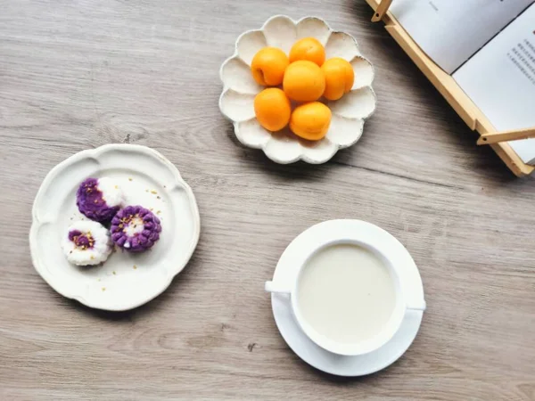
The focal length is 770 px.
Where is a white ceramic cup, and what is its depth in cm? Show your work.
Position in the image: (358, 345)
Edge pixels: (267, 290), (423, 309)
Size in pixels = √((423 − 267)² + (309 − 290)²) = 157 px
Physical size ≈ 14.5 cm
Distance = focal length × physical size / size in pixels = 770 × 14.5 / 157 = 71.1 cm
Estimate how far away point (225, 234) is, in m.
0.78
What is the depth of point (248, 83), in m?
0.78
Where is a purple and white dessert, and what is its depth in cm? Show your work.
Position in the image: (135, 229)
Edge pixels: (111, 228), (160, 229)
Size in pixels = √((160 − 111)² + (229 − 228)²) = 49 px
Physical size ≈ 4.7 cm
Distance = focal length × physical size / size in pixels = 770 × 4.7 / 49 = 73.9 cm
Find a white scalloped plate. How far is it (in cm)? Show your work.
Position in the image: (120, 265)
Edge pixels: (47, 282), (179, 175)
Size in pixels = √((179 − 47)² + (282 − 175)²) = 170 px
Physical size ≈ 16.6 cm
Distance = focal length × physical size / size in pixels = 770 × 16.6 / 170 = 75.2 cm
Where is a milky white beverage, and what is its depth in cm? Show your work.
Position in the image: (346, 293)
Edge pixels: (313, 255), (379, 331)
Size in pixels = √((379 − 313)² + (331 − 255)²) = 101 px
Physical size ≈ 9.5 cm
Distance = focal length × physical size / size in pixels = 770 × 9.5 / 101 = 72.4 cm
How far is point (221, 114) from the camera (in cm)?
78.8
